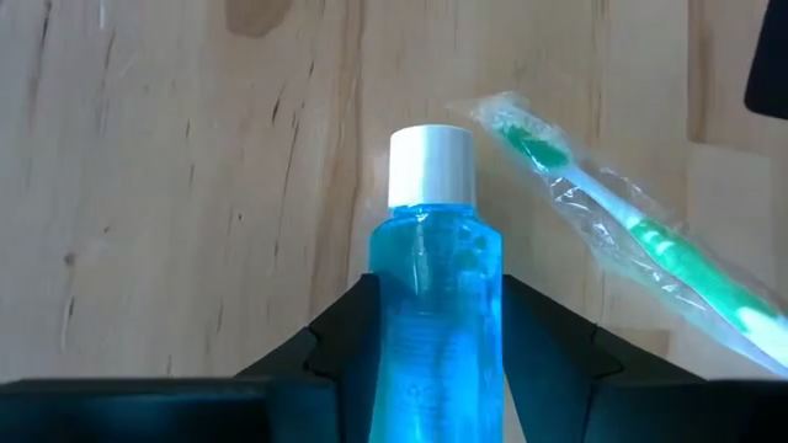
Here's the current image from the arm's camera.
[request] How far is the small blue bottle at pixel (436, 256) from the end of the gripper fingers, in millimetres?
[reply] 20 millimetres
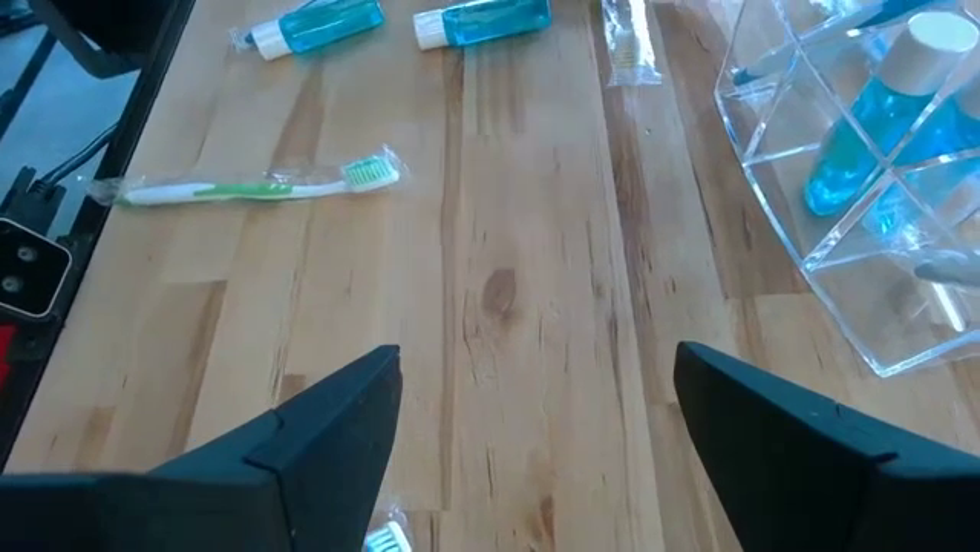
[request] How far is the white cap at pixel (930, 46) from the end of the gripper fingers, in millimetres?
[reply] 188 millimetres
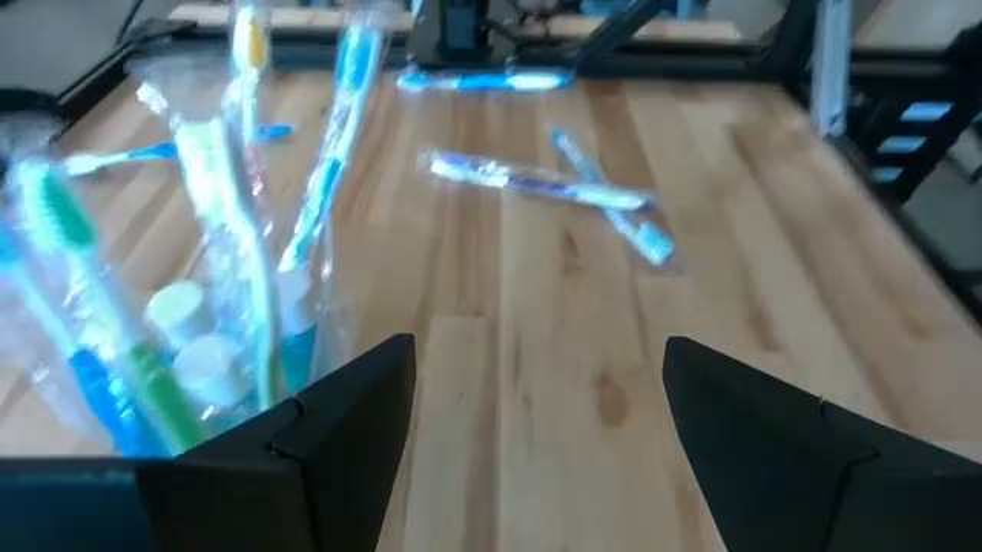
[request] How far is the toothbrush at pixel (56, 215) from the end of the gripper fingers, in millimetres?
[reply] 153 millimetres
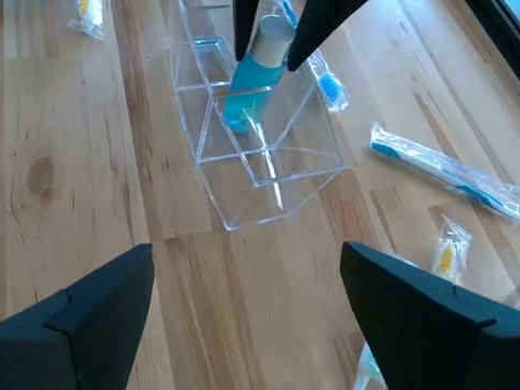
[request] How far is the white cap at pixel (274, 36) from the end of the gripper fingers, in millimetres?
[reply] 144 millimetres
